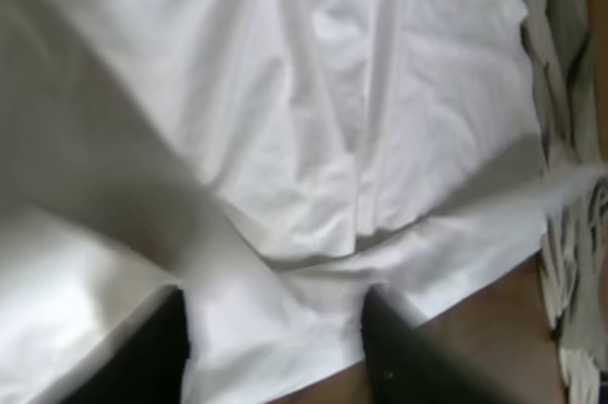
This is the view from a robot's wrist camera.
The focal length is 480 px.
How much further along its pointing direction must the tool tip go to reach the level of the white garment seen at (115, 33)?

14.3 cm

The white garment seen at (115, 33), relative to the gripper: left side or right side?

left

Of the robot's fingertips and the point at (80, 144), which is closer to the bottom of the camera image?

the robot's fingertips

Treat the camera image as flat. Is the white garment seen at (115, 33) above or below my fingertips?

above

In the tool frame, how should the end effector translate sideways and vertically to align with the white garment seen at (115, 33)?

left 7.1 cm and up 2.0 cm

